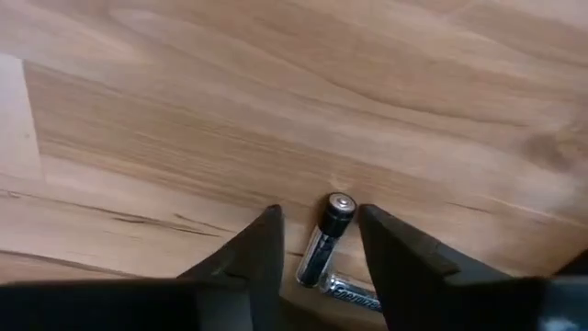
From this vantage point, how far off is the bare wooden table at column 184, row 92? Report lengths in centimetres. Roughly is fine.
8

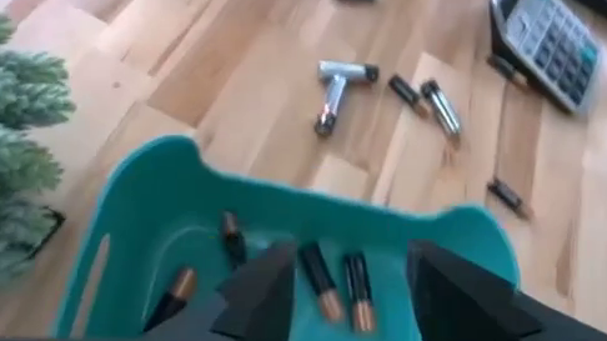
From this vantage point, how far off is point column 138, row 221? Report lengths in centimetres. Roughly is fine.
21

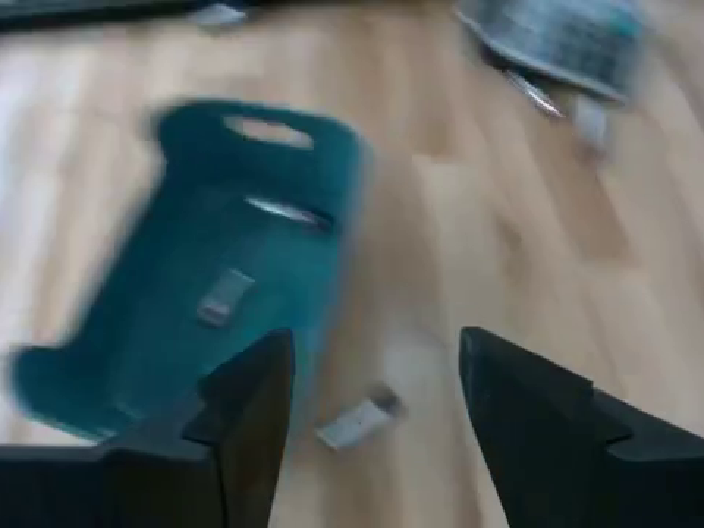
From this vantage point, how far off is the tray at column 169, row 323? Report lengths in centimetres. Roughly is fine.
31

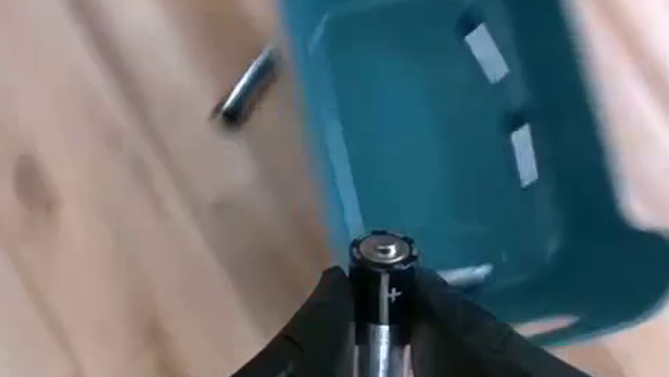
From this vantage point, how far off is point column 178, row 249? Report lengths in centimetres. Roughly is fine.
26

